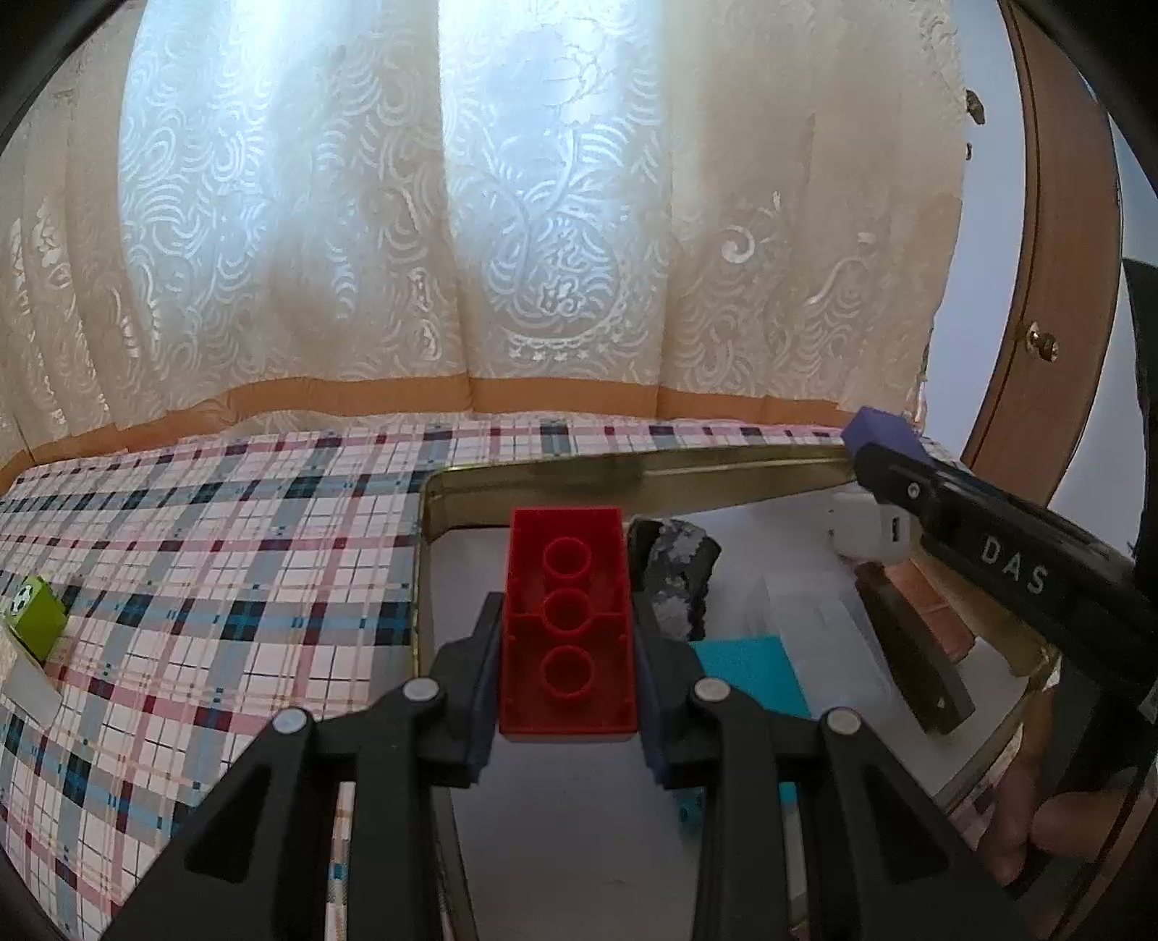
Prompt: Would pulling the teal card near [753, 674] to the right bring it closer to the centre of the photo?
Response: no

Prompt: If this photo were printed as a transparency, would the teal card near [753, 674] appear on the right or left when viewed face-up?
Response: right

